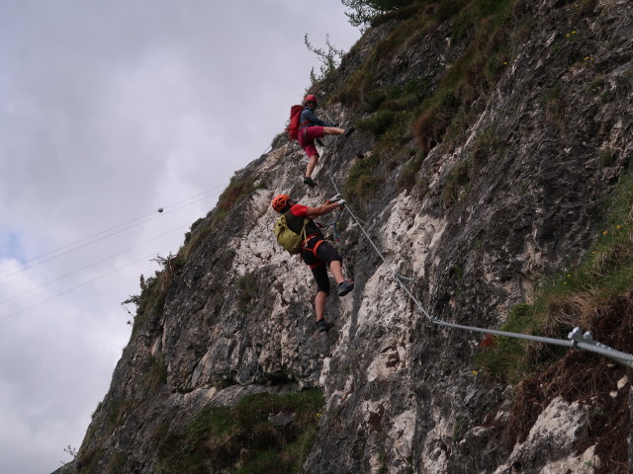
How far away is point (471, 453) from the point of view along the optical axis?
611cm

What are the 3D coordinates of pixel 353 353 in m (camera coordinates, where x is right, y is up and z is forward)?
(0.61, -1.91, 10.31)

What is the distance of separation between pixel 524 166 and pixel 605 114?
43.3 inches

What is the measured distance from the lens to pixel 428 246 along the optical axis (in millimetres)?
9664

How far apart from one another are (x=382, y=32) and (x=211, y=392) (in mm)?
12317

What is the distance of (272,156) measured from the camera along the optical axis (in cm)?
2300

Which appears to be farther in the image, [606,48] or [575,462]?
[606,48]

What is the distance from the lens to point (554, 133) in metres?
7.95

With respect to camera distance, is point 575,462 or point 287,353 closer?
point 575,462

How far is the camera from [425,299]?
8.87 m

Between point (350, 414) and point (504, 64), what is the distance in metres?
6.48

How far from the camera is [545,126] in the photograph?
321 inches

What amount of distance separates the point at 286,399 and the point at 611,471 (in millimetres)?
9749

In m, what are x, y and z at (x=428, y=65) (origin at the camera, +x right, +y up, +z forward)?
(2.83, 4.33, 15.80)

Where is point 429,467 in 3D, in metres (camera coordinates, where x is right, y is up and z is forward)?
(1.27, -2.59, 7.02)

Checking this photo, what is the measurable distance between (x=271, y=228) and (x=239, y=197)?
3490 mm

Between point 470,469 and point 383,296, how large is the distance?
4.39m

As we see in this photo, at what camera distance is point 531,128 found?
8.40m

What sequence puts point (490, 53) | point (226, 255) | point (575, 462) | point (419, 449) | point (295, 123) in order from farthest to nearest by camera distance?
point (226, 255) → point (295, 123) → point (490, 53) → point (419, 449) → point (575, 462)

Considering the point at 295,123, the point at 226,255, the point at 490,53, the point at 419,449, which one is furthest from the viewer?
the point at 226,255

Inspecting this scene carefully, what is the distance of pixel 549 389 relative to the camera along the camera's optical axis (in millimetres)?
5406

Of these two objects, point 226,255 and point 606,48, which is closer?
point 606,48

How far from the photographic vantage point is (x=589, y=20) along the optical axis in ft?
29.2
